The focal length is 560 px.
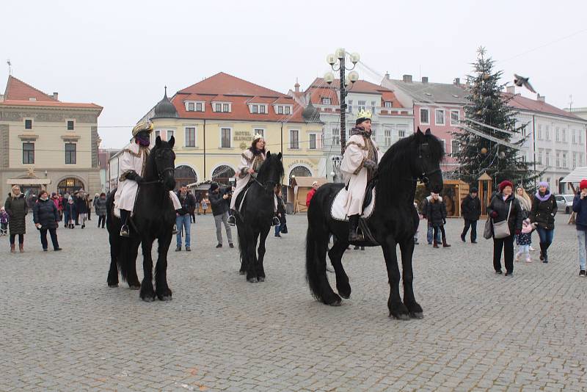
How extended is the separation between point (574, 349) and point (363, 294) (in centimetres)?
350

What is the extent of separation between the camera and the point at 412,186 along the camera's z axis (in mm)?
6996

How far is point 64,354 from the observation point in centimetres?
546

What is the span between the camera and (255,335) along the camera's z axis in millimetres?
6105

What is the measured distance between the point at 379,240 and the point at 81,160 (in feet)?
203

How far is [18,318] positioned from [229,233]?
9924mm

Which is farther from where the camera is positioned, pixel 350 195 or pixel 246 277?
pixel 246 277

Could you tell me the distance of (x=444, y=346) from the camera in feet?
18.4

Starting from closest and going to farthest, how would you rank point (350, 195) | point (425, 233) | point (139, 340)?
point (139, 340) → point (350, 195) → point (425, 233)

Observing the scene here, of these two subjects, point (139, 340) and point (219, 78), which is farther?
point (219, 78)

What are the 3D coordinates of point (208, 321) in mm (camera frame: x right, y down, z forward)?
(-1036, 1538, 6832)

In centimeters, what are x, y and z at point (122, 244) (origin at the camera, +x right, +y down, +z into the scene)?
(-284, 81, 928)

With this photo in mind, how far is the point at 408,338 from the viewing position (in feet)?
19.6

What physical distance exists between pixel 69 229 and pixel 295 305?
22.6 meters

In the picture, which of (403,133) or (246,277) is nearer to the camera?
(246,277)

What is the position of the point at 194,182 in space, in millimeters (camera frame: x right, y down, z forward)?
(-10498, -1433, 59031)

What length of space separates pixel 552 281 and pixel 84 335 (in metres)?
8.08

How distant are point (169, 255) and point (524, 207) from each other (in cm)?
1021

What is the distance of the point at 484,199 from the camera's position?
34000mm

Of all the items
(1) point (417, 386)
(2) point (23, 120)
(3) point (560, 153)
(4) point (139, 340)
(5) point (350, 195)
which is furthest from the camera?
(3) point (560, 153)

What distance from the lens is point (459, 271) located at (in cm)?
1151

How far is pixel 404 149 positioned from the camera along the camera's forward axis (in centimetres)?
696

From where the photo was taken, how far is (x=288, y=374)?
4.79 m
